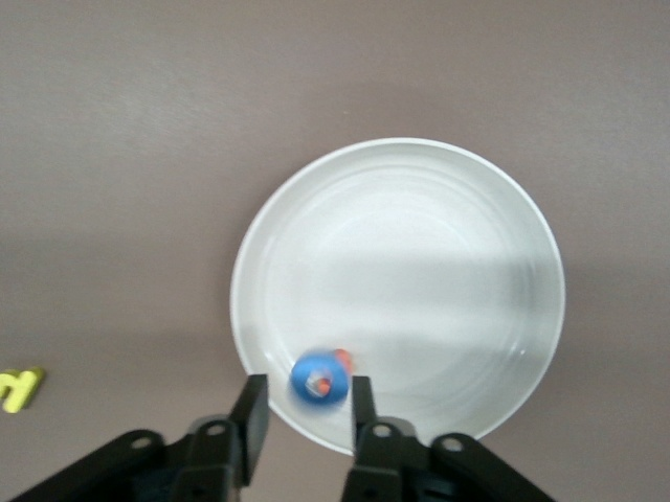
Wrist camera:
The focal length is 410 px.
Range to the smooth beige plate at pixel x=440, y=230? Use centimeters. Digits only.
25.1
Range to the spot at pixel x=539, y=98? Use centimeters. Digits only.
24.7
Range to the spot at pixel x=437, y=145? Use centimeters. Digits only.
22.4
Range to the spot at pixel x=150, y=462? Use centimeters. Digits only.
10.5
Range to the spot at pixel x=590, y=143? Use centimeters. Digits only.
25.1
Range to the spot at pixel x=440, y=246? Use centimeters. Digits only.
25.3
